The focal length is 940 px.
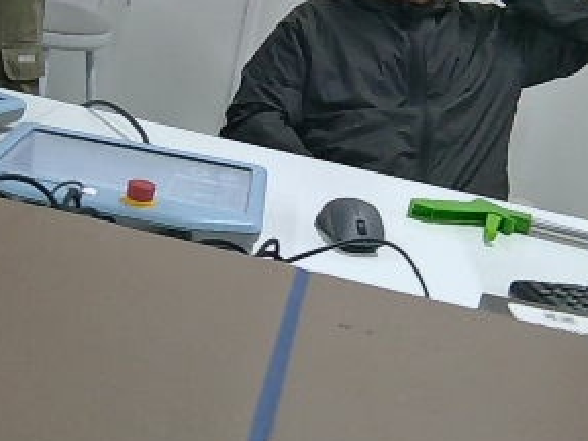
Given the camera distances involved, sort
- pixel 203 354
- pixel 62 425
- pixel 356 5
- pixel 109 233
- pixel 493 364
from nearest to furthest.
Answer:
pixel 62 425
pixel 203 354
pixel 493 364
pixel 109 233
pixel 356 5

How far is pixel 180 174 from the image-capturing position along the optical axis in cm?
105.4

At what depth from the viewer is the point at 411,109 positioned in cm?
169.9

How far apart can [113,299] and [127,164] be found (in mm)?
514

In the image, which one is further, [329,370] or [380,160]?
[380,160]

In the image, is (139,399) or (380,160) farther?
(380,160)

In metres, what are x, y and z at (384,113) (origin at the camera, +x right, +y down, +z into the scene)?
(0.163, -0.193, 1.688)

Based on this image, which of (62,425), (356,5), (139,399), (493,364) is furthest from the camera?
(356,5)

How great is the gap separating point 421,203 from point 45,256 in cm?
66.4

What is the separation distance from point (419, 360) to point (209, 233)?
0.40m

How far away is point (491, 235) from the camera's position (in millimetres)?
1144

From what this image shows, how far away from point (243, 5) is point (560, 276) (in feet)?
5.28

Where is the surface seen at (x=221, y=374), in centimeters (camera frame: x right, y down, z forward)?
(-3.8, 8.0, 49.8)

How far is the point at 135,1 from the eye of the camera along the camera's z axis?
2520mm

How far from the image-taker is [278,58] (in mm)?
1755

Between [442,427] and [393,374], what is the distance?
5.1 cm

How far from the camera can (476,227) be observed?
1.20m

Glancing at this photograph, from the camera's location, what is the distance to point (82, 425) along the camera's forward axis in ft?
1.40

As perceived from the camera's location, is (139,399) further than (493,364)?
No

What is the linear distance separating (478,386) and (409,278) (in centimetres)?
43.4

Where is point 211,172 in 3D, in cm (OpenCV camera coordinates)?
(-9.4, -5.5, 107.4)

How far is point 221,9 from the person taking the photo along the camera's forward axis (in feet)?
8.23

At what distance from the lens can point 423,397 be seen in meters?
0.52
